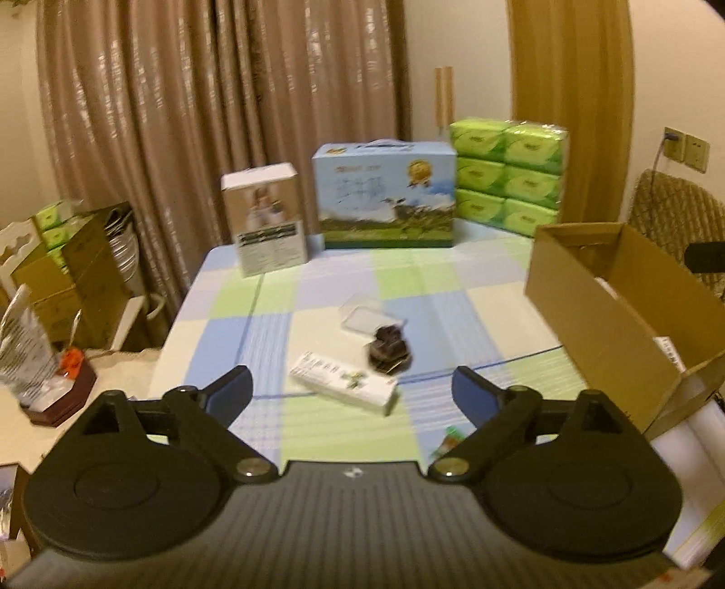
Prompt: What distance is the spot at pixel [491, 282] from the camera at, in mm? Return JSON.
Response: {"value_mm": 570}

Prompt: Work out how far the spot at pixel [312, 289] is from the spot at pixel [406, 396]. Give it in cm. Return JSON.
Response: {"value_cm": 27.2}

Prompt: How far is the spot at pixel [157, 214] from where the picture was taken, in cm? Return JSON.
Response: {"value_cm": 138.2}

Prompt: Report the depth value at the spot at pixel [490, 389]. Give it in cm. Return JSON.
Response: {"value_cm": 10.9}

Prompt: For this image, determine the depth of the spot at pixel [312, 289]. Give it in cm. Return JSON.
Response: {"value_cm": 58.6}

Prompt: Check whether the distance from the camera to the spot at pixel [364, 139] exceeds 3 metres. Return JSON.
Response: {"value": false}

